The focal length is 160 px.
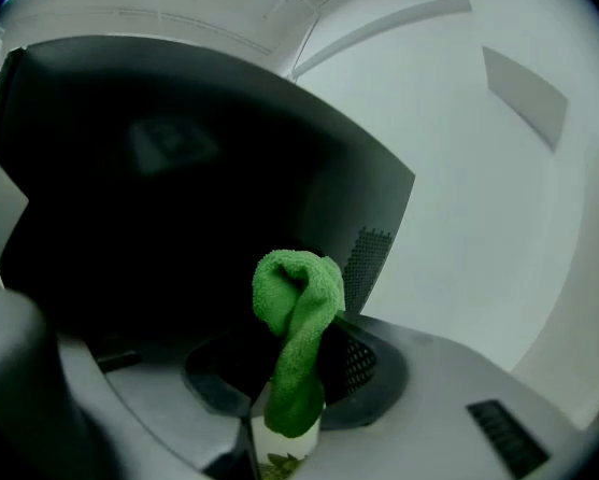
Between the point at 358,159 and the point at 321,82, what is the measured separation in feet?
3.541

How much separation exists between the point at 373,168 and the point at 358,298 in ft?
0.466

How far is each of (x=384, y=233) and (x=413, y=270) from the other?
0.313 metres

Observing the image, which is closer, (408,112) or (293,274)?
(293,274)

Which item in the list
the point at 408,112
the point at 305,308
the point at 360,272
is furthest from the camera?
the point at 408,112

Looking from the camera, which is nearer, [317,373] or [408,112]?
[317,373]

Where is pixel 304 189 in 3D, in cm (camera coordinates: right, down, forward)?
(0.3, -2.9, 9.2)

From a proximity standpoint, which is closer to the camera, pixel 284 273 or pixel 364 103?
pixel 284 273

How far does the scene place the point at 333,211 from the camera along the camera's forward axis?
0.359ft

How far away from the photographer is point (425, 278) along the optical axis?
0.349m

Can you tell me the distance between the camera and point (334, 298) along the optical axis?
3.04 inches

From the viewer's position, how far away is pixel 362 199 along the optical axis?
12.1cm

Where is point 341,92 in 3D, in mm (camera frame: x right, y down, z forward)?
(209, -727, 613)

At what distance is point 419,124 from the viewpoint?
1.232 ft

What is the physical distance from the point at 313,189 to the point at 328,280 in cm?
5.3

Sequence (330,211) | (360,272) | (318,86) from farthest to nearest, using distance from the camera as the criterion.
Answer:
(318,86) → (360,272) → (330,211)

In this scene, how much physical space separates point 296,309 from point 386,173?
0.432ft

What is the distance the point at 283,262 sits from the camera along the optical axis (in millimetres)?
82

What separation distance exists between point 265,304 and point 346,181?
9.3 centimetres

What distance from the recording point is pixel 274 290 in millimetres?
81

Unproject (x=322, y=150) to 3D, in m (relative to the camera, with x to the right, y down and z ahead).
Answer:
(0.013, -0.053, 0.088)

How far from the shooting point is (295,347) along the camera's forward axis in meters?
0.075

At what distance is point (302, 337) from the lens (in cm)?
7.5
